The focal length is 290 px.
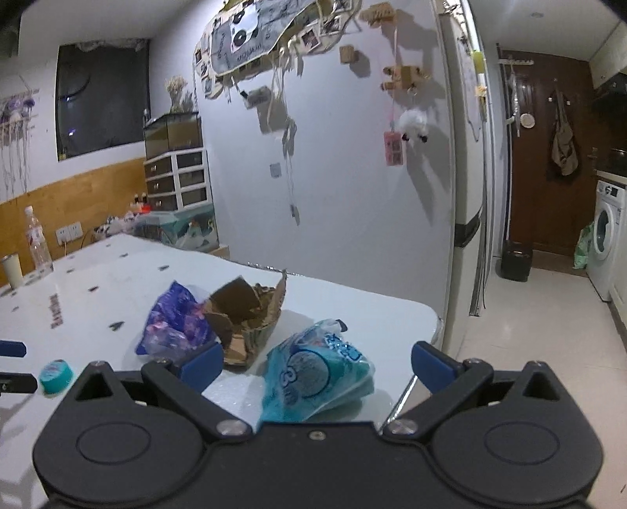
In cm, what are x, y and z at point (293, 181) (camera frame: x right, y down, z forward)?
(-10.0, -33.1, 103.7)

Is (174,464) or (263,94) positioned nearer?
(174,464)

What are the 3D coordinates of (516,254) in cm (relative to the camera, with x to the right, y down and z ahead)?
(143.2, -12.8, 179.1)

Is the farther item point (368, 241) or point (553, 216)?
point (553, 216)

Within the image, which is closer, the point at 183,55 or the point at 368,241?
the point at 368,241

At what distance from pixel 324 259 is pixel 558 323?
4.774 feet

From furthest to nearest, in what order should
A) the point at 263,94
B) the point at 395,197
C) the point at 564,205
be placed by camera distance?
the point at 564,205 → the point at 263,94 → the point at 395,197

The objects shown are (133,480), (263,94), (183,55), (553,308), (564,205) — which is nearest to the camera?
(133,480)

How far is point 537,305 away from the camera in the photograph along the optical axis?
4.914ft

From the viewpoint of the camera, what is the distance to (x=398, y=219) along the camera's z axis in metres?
0.85

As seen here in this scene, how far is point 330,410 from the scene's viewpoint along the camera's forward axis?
0.20 m

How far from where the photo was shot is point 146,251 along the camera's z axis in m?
0.67

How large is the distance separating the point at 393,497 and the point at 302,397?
5.94 inches

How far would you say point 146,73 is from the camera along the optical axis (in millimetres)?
1354

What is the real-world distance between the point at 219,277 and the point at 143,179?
149.4 centimetres

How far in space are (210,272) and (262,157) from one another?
749 millimetres

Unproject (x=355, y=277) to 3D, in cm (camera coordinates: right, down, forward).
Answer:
(12.3, 1.9, 102.7)

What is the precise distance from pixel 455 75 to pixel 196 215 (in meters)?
1.24

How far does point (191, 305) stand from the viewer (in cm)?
31.0

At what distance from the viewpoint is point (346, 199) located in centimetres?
93.2

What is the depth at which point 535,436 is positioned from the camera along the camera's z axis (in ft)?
0.14

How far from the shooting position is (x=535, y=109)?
1.74 metres

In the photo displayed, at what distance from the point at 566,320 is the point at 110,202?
110.67 inches
